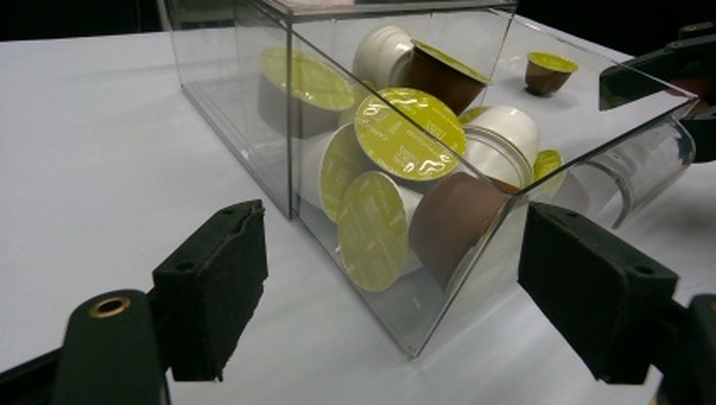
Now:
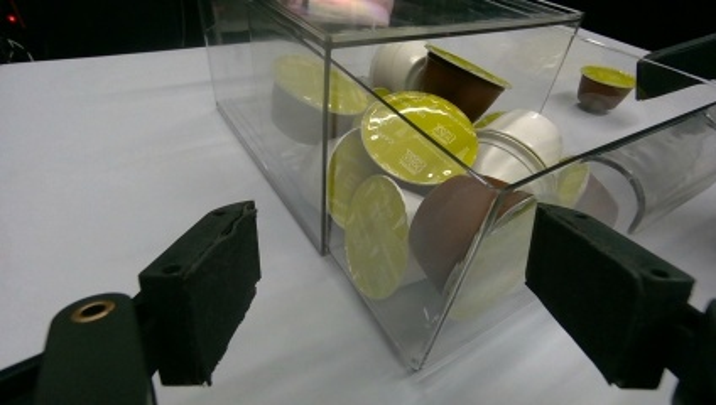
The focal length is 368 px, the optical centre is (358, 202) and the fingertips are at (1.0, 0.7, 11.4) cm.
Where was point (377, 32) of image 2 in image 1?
[336, 8]
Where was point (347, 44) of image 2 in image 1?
[308, 18]
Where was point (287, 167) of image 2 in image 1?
[265, 152]
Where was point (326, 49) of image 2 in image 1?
[288, 23]
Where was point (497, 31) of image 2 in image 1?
[442, 11]
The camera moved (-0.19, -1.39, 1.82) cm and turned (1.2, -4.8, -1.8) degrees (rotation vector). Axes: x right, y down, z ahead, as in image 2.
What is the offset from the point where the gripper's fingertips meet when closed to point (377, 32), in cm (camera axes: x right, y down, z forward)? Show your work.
In image 1: (336, 8)
Lens distortion: small, but the shift is too small to rely on once the turn is undone
Depth by eye ≈ 13.6 cm
Right of the camera = (x - centre x) * depth / focal length = (377 - 358) * 13.6 / 368 = 0.7 cm
Down from the camera = (y - centre y) * depth / focal length = (32 - 202) * 13.6 / 368 = -6.3 cm
Offset = (right, down, depth) - fingertips = (0.7, -6.3, 13.6) - (1.0, 0.7, 11.4) = (-0.3, -7.0, 2.2) cm
Is that point where the fingertips would close? no
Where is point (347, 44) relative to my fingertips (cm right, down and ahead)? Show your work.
In image 1: (308, 18)
Lens distortion: small, but the shift is too small to rely on once the turn is undone
Depth by eye ≈ 12.9 cm
Right of the camera = (x - centre x) * depth / focal length = (347 - 358) * 12.9 / 368 = -0.4 cm
Down from the camera = (y - centre y) * depth / focal length = (44 - 202) * 12.9 / 368 = -5.5 cm
Offset = (right, down, depth) - fingertips = (-0.4, -5.5, 12.9) - (1.0, 0.7, 11.4) = (-1.4, -6.2, 1.5) cm
Is that point where the fingertips would close? no
